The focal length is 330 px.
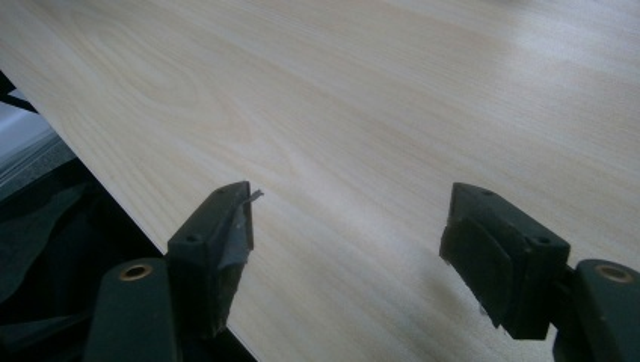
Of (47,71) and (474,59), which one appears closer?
(474,59)

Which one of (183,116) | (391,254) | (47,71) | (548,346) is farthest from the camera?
(47,71)

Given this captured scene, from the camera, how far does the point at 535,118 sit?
0.468 feet

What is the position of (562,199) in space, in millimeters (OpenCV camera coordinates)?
(92, 7, 123)

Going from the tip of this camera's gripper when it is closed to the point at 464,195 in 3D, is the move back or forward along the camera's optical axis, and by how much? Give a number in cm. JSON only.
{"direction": "back", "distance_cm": 2.8}

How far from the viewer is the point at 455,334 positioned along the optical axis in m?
0.11

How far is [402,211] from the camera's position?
13.0 cm

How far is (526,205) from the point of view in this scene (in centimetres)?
12.4

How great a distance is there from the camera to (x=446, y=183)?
134 millimetres

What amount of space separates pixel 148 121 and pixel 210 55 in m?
0.06

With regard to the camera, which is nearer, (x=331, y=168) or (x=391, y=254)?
(x=391, y=254)

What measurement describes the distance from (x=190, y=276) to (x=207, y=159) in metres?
0.10

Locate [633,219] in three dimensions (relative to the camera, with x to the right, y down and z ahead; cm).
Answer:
(11.1, 1.4, 11.5)

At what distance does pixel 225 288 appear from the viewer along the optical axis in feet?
0.25

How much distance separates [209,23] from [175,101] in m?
0.07

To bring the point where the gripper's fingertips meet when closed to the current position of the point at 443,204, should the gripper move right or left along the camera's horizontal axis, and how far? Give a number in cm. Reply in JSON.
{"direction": "right", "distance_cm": 4.0}

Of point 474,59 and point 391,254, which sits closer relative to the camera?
point 391,254

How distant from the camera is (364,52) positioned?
0.596ft

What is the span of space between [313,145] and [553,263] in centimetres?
10.9

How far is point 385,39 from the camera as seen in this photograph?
0.18 meters

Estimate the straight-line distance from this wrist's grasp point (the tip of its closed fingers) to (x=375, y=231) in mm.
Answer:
24

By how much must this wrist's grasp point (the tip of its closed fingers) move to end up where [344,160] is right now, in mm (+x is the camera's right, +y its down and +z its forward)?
(3, -16, 35)

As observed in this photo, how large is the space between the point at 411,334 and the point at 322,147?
85mm

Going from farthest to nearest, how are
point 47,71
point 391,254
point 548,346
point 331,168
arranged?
point 47,71
point 331,168
point 391,254
point 548,346

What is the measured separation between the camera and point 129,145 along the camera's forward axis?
174 mm

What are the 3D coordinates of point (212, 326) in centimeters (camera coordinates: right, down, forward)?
(-2.3, 3.1, 6.9)

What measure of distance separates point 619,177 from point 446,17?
11.9 cm
